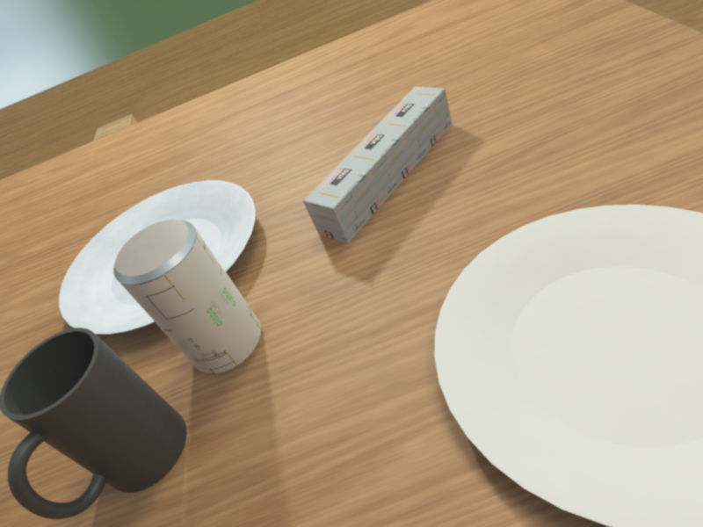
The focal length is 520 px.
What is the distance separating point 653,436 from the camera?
0.984 feet

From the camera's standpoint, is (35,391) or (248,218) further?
(248,218)

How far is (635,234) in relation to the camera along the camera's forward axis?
0.393m

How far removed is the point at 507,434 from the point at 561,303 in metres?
0.114

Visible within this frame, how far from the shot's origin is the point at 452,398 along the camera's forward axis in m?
0.338

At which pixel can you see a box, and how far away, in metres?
(379, 164), 0.511 metres

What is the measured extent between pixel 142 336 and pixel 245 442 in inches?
7.11

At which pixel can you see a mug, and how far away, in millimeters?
[88, 420], 327 millimeters

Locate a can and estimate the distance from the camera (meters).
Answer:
(188, 295), 0.377 meters

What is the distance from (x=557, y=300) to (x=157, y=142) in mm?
659

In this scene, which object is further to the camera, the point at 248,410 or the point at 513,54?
the point at 513,54

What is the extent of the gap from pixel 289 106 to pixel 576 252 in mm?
493

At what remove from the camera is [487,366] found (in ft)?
1.169

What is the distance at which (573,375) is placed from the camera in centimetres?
34.0

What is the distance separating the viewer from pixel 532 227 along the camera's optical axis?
421 mm

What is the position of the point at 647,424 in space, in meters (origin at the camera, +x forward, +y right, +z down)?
(0.305, 0.172, 0.094)

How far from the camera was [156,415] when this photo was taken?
1.230 ft

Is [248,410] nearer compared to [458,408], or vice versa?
[458,408]

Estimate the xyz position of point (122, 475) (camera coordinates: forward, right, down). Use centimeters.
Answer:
(36.6, -16.0, 14.8)

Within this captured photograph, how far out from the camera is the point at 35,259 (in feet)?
2.207
